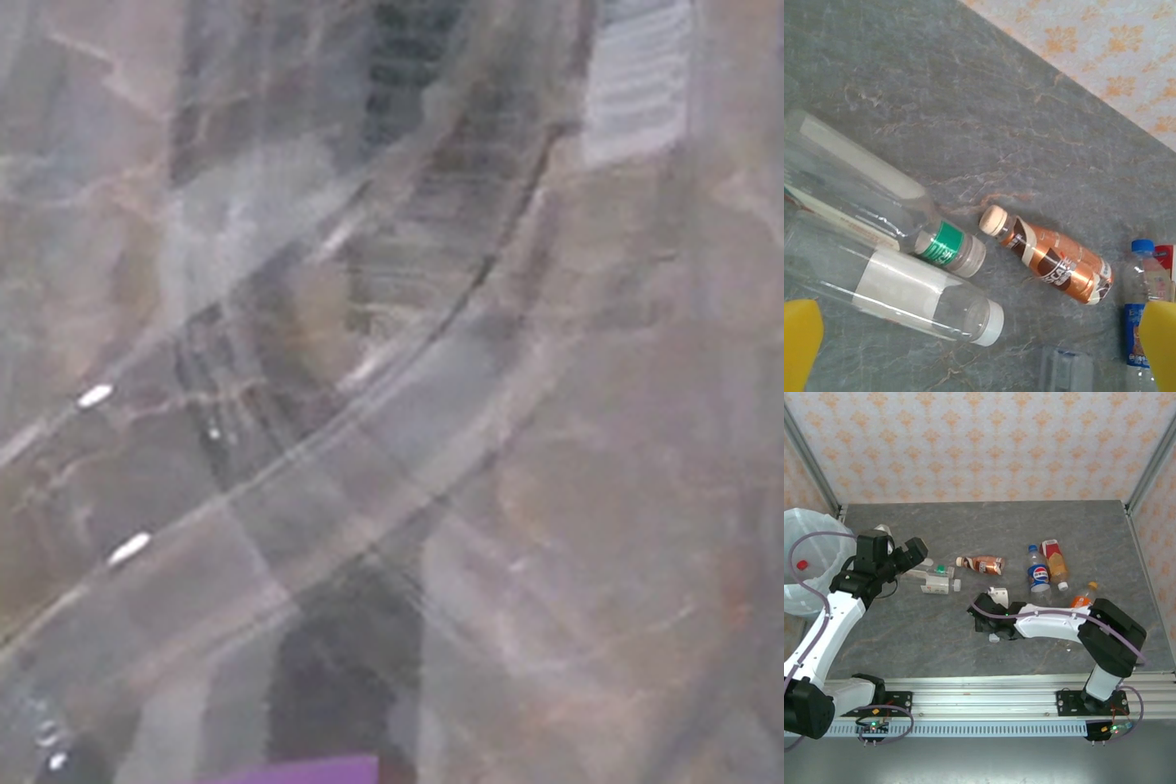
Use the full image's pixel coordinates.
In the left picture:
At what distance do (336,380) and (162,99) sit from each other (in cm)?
2.7

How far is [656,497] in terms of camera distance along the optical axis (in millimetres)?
118

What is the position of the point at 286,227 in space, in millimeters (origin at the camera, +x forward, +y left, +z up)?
(122, 9, 13)

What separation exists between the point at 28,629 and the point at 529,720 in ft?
0.128

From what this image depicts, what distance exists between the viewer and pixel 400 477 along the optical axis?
0.388ft

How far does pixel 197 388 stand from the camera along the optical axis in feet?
0.392

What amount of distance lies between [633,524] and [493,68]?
38mm

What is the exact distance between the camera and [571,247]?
4.79 inches

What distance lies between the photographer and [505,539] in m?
0.117

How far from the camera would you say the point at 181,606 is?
0.116 meters

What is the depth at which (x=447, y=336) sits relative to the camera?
12.0 cm

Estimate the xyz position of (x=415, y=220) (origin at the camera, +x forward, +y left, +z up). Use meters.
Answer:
(0.122, -0.002, 0.013)

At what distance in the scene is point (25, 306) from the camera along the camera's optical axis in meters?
0.121

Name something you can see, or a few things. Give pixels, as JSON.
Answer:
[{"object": "purple-labelled clear bottle", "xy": [333, 532]}]

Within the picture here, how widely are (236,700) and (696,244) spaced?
0.050 m
